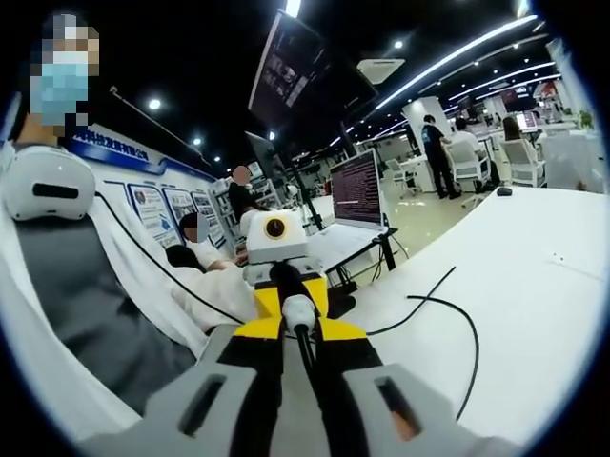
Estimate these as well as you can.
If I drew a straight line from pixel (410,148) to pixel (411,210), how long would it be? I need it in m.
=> ~2.758 m
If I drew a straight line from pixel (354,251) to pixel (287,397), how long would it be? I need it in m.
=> ~0.409 m
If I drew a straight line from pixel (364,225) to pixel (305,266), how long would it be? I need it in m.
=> ~0.487 m
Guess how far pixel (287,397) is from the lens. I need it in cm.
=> Approximately 21.5 cm.
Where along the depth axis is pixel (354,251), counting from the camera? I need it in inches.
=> Depth: 21.4 in.
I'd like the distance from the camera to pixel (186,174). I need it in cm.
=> About 317.2 cm.
